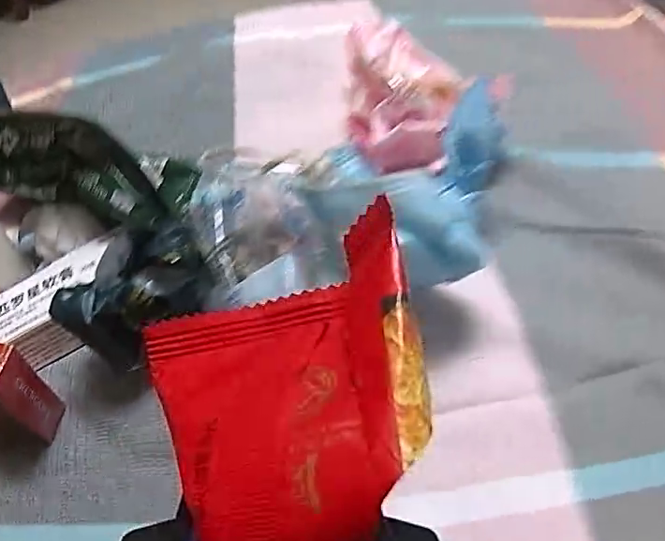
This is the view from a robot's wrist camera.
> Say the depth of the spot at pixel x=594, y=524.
20.3 cm.
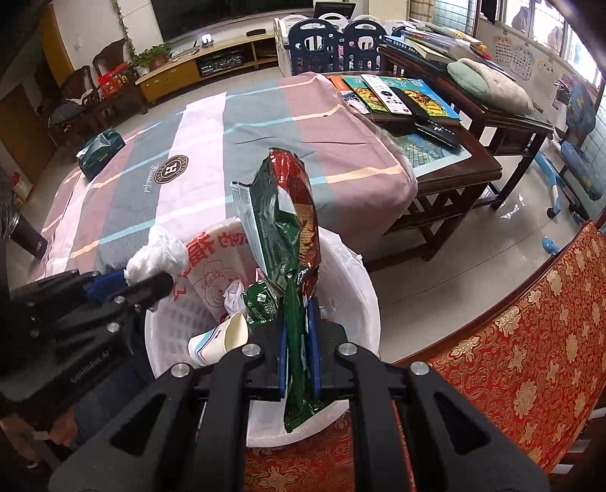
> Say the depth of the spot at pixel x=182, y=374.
6.0 cm.
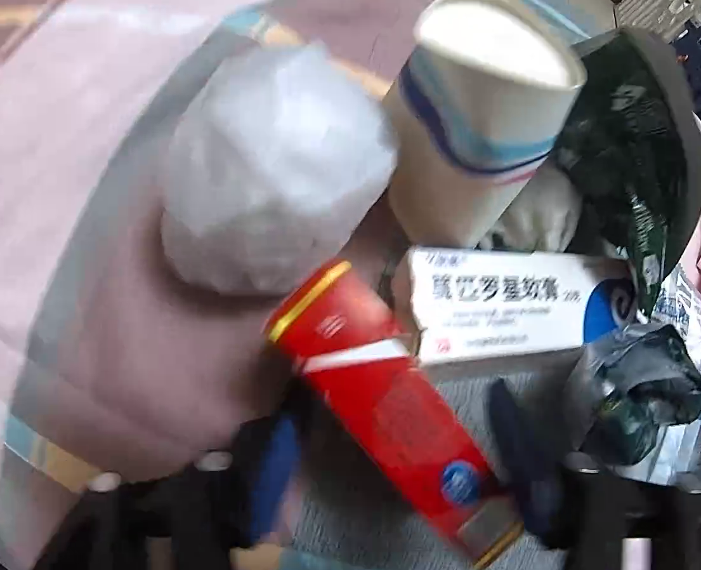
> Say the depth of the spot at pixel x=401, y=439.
8.6 cm.
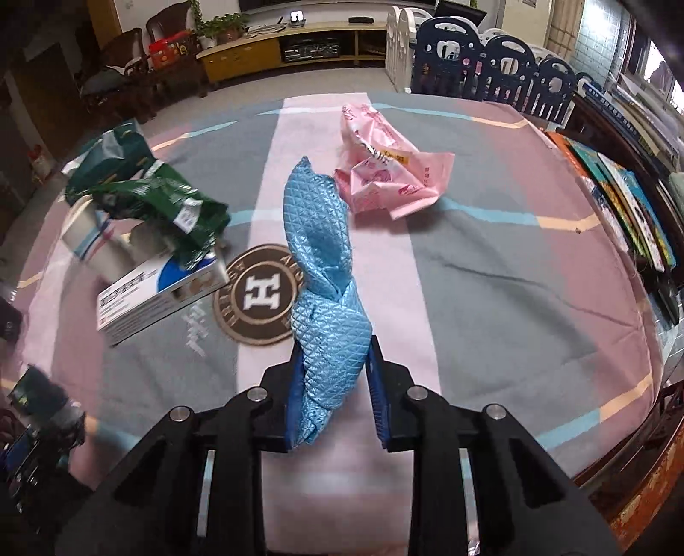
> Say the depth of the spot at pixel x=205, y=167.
27.0 cm.
